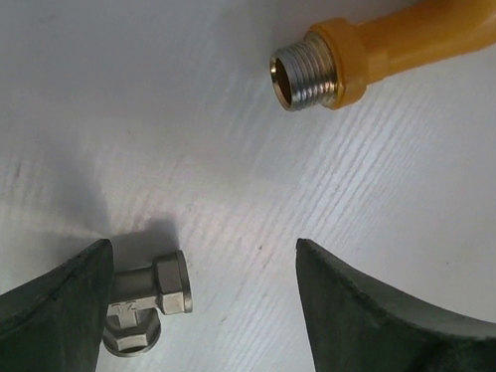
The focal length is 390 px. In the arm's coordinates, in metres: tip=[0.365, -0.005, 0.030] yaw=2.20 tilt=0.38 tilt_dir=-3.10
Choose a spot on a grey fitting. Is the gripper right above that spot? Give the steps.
Grey fitting: pixel (159, 285)
Going straight down, the gripper lands at: (194, 221)
Offset right in the picture ≈ -0.018 m
Offset up in the picture ≈ -0.016 m
Picture right, in the arm's axes = (cos(yaw), sin(yaw)) = (cos(2.20), sin(2.20)) = (-0.589, 0.808)
Picture up, in the arm's axes = (-sin(yaw), cos(yaw)) = (-0.808, -0.589)
Move = offset right × picture right + offset up × picture up = -0.018 × (-0.589, 0.808) + (-0.016) × (-0.808, -0.589) = (0.024, -0.005) m
Target = tip + move = (0.365, -0.005) + (0.024, -0.005) = (0.389, -0.010) m
Length of the move = √(0.024² + (-0.005)²) = 0.025 m
Lined up (within 0.02 m)? 0.025 ≥ 0.02, so no
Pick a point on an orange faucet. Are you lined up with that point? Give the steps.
Orange faucet: pixel (475, 10)
Going straight down, the gripper lands at: (194, 221)
Offset right in the picture ≈ 0.084 m
Offset up in the picture ≈ 0.081 m
Picture right, in the arm's axes = (cos(yaw), sin(yaw)) = (cos(2.20), sin(2.20)) = (-0.589, 0.808)
Picture up, in the arm's axes = (-sin(yaw), cos(yaw)) = (-0.808, -0.589)
Move = offset right × picture right + offset up × picture up = 0.084 × (-0.589, 0.808) + 0.081 × (-0.808, -0.589) = (-0.115, 0.020) m
Target = tip + move = (0.365, -0.005) + (-0.115, 0.020) = (0.250, 0.015) m
Length of the move = √((-0.115)² + 0.020²) = 0.117 m
Lined up (within 0.02 m)? 0.117 ≥ 0.02, so no
